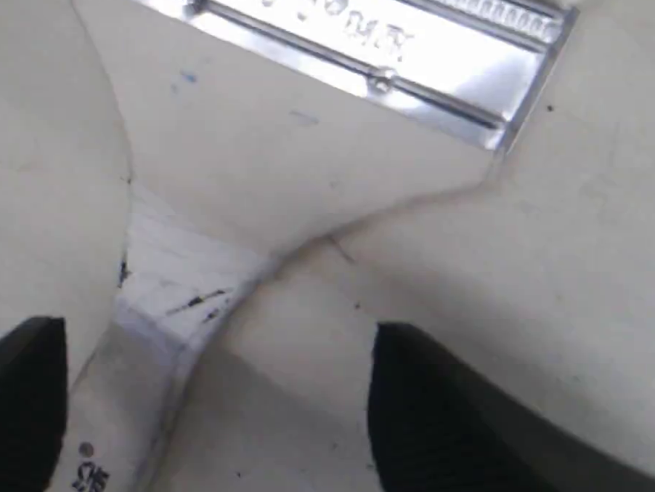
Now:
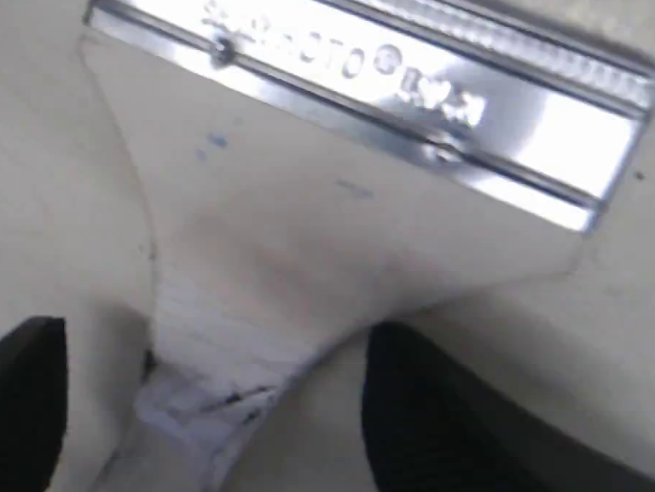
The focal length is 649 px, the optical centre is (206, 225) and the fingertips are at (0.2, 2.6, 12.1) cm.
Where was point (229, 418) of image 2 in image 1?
[192, 318]
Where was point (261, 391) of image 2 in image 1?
[219, 294]
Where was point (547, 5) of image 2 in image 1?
out of view
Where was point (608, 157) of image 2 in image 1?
[515, 85]
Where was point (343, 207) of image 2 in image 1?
[294, 135]
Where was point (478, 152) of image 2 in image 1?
[409, 83]
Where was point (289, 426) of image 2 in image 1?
[242, 325]
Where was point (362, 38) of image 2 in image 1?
out of view
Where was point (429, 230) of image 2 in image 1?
[366, 152]
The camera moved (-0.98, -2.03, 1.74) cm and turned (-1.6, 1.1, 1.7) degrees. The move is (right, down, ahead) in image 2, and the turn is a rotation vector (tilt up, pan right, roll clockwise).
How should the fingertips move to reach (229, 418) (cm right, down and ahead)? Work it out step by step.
In image 1: (192, 318)
Lens distortion: small
With the camera's turn undone = (192, 318) rotated by (1.6, -1.1, -1.7) degrees = (182, 300)
Parallax in y = 300 - 418 = -118 px
Pixels from centre = 300 - 225 = 75 px
Depth = (focal length * move down - pixels from centre * move ahead) / parallax = (649 * (-2.03) - 75 * 1.74) / (-118) = (-1317.47 - 130.5) / (-118) = -1447.97 / (-118) = 12.3 cm
Right of the camera = (x - centre x) * depth / focal length = (229 - 206) * 12.3 / 649 = 0.4 cm
Down from the camera = (y - centre y) * depth / focal length = (418 - 225) * 12.3 / 649 = 3.7 cm
From the fingertips = (right, down, depth) - fingertips = (0.4, 3.7, 12.3) - (0.2, 2.6, 12.1) = (0.2, 1.1, 0.2) cm
Between the fingers? yes
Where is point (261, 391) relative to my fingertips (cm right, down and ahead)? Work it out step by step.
In image 1: (219, 294)
Lens distortion: small
With the camera's turn undone = (219, 294) rotated by (1.6, -1.1, -1.7) degrees = (208, 275)
Parallax in y = 275 - 391 = -116 px
Pixels from centre = 275 - 225 = 50 px
Depth = (focal length * move down - pixels from centre * move ahead) / parallax = (649 * (-2.03) - 50 * 1.74) / (-116) = (-1317.47 - 87) / (-116) = -1404.47 / (-116) = 12.1 cm
Right of the camera = (x - centre x) * depth / focal length = (261 - 206) * 12.1 / 649 = 1.0 cm
Down from the camera = (y - centre y) * depth / focal length = (391 - 225) * 12.1 / 649 = 3.1 cm
From the fingertips = (right, down, depth) - fingertips = (1.0, 3.1, 12.1) - (0.2, 2.6, 12.1) = (0.8, 0.5, 0.0) cm
Between the fingers? yes
